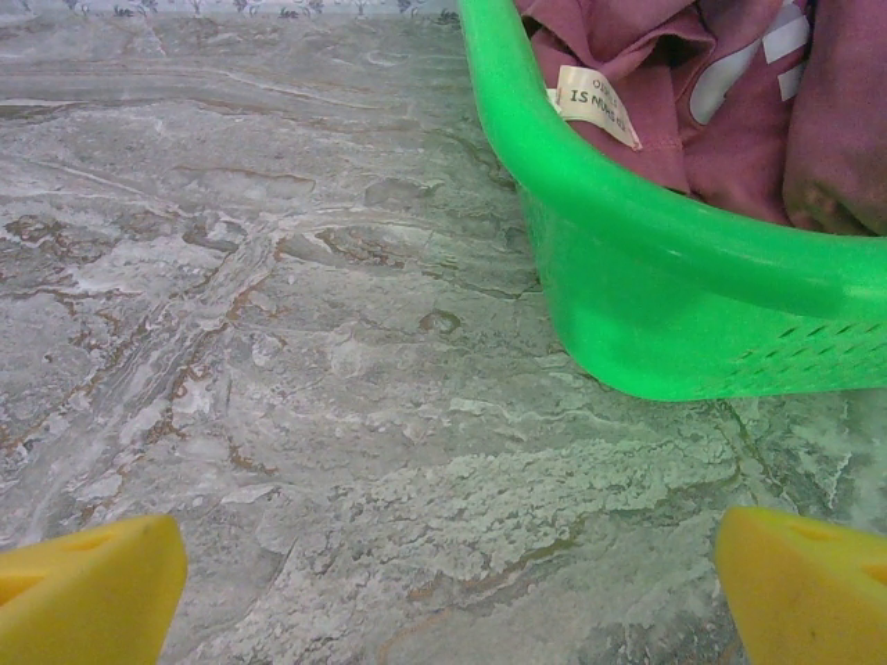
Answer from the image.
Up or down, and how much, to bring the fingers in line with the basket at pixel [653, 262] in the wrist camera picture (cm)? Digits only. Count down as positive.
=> -4.3
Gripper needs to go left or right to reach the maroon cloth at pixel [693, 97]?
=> right
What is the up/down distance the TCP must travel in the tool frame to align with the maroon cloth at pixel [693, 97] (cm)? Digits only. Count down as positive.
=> -6.6
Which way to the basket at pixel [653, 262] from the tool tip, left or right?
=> right
